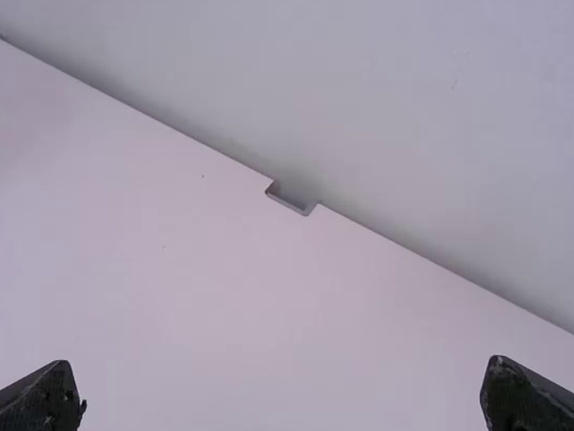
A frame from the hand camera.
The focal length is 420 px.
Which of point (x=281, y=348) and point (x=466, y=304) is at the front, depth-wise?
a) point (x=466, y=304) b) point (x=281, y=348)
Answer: b)
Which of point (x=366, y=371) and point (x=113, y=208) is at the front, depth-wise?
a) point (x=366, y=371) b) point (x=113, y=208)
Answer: a)
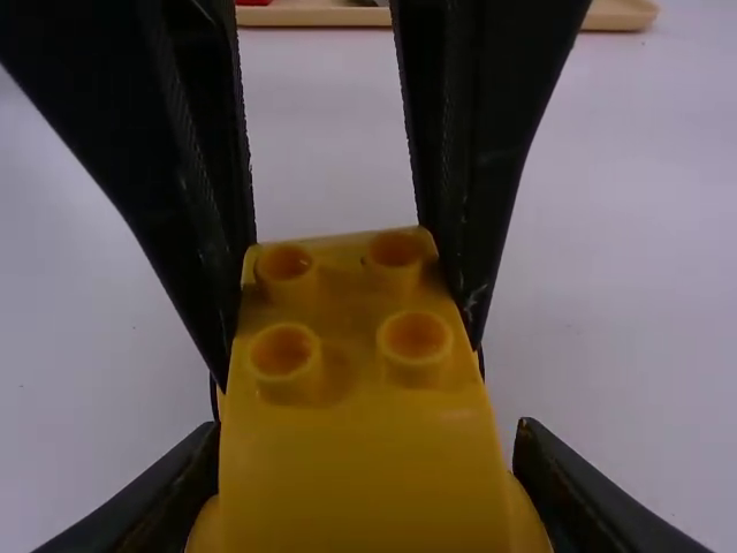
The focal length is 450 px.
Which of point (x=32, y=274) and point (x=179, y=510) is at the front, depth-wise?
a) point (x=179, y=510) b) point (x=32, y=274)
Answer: a)
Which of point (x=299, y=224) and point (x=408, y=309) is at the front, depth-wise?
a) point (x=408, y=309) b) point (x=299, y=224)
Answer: a)
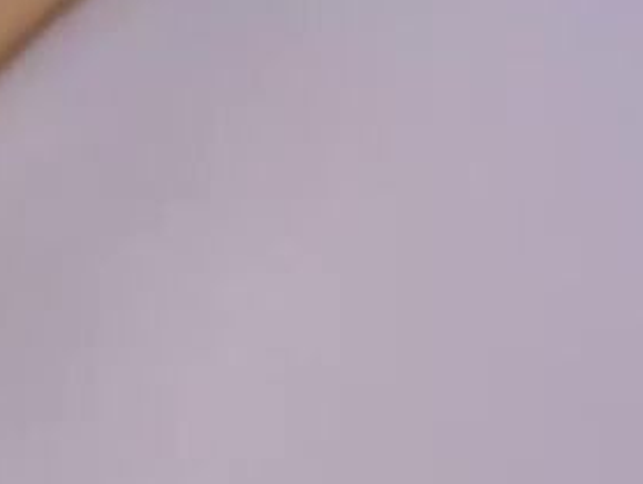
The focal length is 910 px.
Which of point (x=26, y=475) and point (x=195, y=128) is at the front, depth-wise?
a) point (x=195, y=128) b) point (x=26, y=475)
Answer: b)
